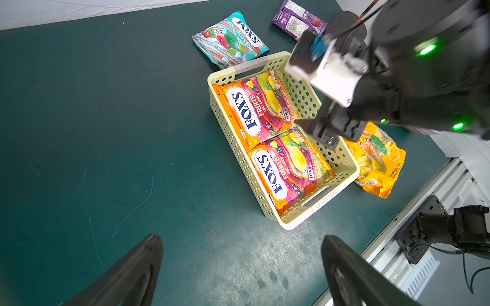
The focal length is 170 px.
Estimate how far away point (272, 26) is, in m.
0.51
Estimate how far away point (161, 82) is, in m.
0.38
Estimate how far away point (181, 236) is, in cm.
30.9
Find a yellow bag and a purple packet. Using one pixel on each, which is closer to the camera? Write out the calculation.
Yellow bag: pixel (378, 156), depth ~ 41.0 cm
Purple packet: pixel (293, 19), depth ~ 50.4 cm
Depths: 41.0 < 50.4
Closer: yellow bag
